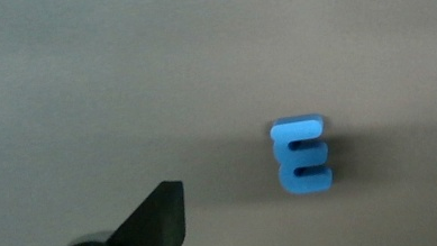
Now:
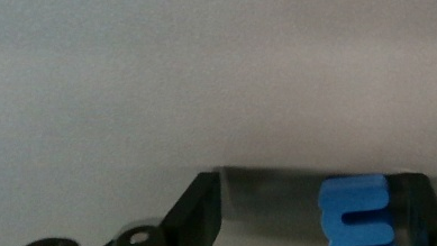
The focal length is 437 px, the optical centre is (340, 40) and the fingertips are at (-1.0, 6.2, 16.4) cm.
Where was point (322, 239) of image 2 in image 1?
[275, 166]
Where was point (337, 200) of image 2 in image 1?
[285, 133]
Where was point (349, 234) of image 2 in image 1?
[294, 158]
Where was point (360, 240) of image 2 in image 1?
[302, 163]
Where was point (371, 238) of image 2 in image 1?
[310, 161]
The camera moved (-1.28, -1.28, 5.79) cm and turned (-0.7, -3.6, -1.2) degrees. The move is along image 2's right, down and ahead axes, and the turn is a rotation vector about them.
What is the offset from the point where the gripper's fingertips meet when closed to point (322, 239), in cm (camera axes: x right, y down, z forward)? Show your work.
Same point in image 1: (275, 166)
Lens distortion: small
Without the rotation = (275, 166) rotated by (0.7, 3.6, 1.2) degrees = (300, 158)
Parallax in y = 158 - 239 = -81 px
Pixels from centre = 158 - 40 = 118 px
Depth = (focal length * move down - pixels from centre * move ahead) / parallax = (437 * (-1.28) - 118 * 5.79) / (-81) = (-559.36 - 683.22) / (-81) = -1242.58 / (-81) = 15.3 cm
Right of the camera = (x - centre x) * depth / focal length = (322 - 340) * 15.3 / 437 = -0.6 cm
Down from the camera = (y - centre y) * depth / focal length = (239 - 40) * 15.3 / 437 = 7.0 cm
Offset = (right, down, depth) - fingertips = (-0.6, 7.0, 15.3) - (-1.0, 6.2, 16.4) = (0.4, 0.8, -1.1) cm
Between the fingers? yes
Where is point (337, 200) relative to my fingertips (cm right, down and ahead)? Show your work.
Same point in image 1: (285, 133)
Lens distortion: small
Without the rotation = (285, 133) rotated by (0.7, 3.6, 1.2) degrees = (311, 126)
Parallax in y = 126 - 200 = -74 px
Pixels from centre = 126 - 40 = 86 px
Depth = (focal length * move down - pixels from centre * move ahead) / parallax = (437 * (-1.28) - 86 * 5.79) / (-74) = (-559.36 - 497.94) / (-74) = -1057.3 / (-74) = 14.3 cm
Right of the camera = (x - centre x) * depth / focal length = (337 - 340) * 14.3 / 437 = -0.1 cm
Down from the camera = (y - centre y) * depth / focal length = (200 - 40) * 14.3 / 437 = 5.2 cm
Offset = (right, down, depth) - fingertips = (-0.1, 5.2, 14.3) - (-1.0, 6.2, 16.4) = (0.9, -1.0, -2.1) cm
Between the fingers? maybe
